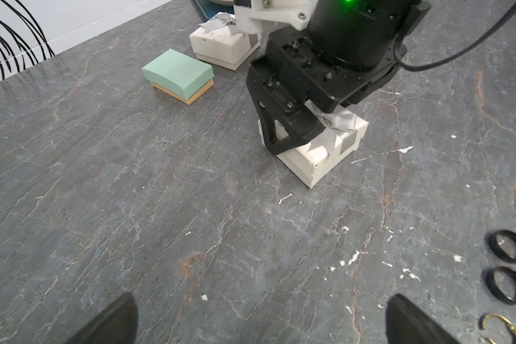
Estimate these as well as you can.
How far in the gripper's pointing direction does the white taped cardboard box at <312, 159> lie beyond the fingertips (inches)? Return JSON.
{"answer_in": 5.1}

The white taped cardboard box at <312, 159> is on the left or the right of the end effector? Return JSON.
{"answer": "right"}

